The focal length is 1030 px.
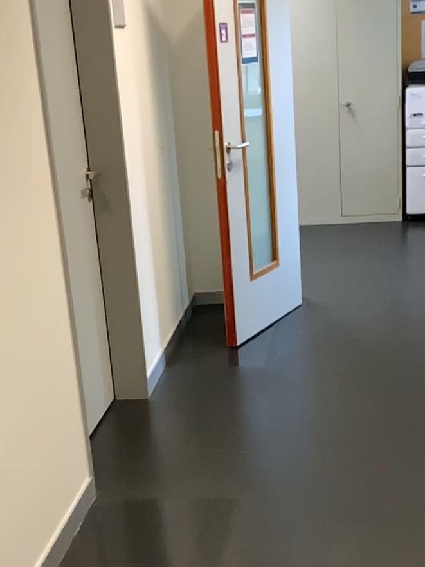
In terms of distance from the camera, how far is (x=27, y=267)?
3.08 meters

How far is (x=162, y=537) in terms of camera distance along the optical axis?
3.24 metres

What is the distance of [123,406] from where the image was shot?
448cm

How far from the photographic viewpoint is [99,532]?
3.30m

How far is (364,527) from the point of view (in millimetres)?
3214
